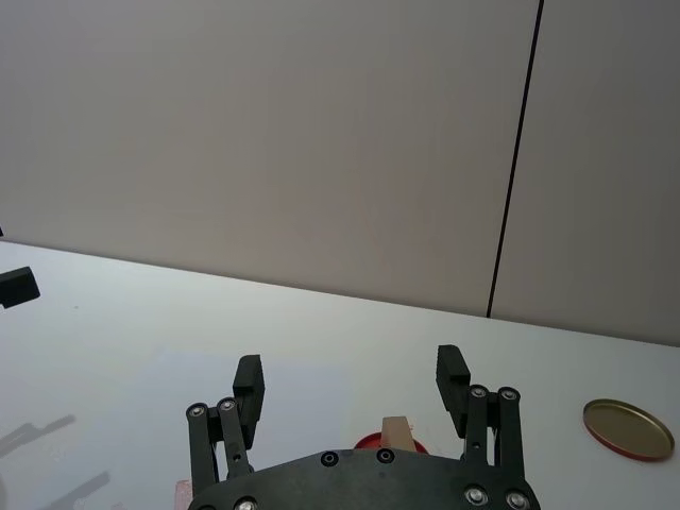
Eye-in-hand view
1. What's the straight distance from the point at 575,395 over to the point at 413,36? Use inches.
17.2 in
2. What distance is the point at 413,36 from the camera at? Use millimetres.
493 mm
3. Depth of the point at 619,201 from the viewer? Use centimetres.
48.7 cm
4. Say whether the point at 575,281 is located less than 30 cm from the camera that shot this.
no
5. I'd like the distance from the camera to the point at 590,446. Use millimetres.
368 mm
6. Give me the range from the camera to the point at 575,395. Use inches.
16.6 in
